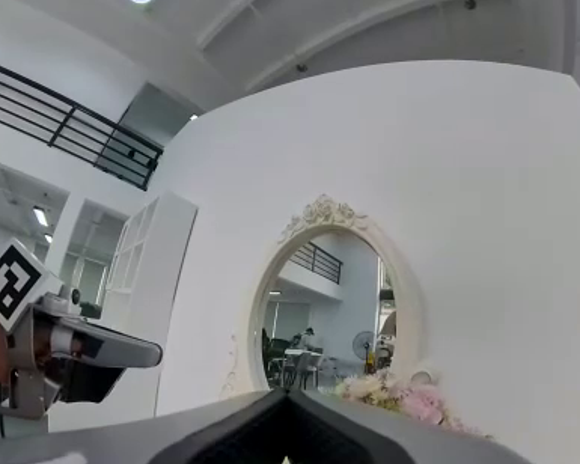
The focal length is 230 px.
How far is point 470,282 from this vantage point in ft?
1.256

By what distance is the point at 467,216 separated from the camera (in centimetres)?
44.2

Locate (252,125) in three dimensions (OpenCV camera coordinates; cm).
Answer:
(-22.7, -66.3, 139.6)

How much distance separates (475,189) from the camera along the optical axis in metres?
0.457

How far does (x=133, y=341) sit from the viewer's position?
0.174 meters

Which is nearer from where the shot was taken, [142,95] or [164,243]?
[164,243]

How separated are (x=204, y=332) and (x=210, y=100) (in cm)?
437.3

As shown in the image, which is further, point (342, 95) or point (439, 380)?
point (342, 95)

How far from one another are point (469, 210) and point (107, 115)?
433.5 centimetres

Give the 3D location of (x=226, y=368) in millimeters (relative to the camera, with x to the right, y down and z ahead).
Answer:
(-215, 448, 655)

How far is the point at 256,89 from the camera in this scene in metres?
4.340

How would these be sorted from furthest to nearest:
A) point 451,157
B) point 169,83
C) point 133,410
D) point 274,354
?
point 169,83 → point 133,410 → point 274,354 → point 451,157

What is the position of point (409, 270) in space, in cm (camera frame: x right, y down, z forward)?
(25.7, 7.5, 45.6)

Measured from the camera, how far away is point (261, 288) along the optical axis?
2.344 ft

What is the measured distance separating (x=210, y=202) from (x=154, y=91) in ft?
13.417

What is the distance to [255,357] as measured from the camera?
63.1 centimetres

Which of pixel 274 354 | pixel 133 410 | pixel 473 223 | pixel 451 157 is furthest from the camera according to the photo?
pixel 133 410

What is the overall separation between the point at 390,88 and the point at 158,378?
1.765 metres

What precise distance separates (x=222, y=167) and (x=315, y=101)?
2.247ft

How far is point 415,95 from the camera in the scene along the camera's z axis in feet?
2.252

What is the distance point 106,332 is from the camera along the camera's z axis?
6.53 inches

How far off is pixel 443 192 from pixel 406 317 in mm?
314

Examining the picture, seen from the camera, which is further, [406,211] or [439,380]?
[406,211]
